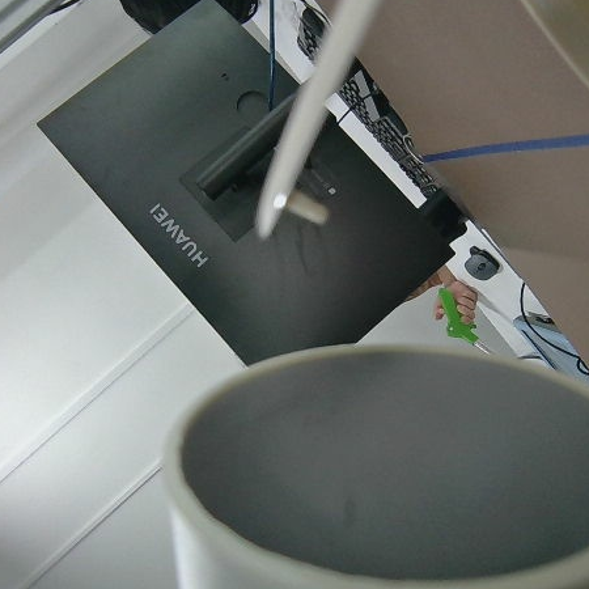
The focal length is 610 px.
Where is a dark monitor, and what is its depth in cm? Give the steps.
Location: (143, 132)
Endpoints: (126, 57), (370, 329)
Span in pixels = sqrt((370 - 126)^2 + (329 - 57)^2) = 365 px
Real span ≈ 52.2 cm
Depth = focal length * real span / span in pixels = 610 * 52.2 / 365 = 87.2 cm
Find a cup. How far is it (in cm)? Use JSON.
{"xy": [397, 479], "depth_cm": 14.8}
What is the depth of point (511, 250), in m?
0.751
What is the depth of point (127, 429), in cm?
259.8
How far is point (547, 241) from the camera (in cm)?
64.2
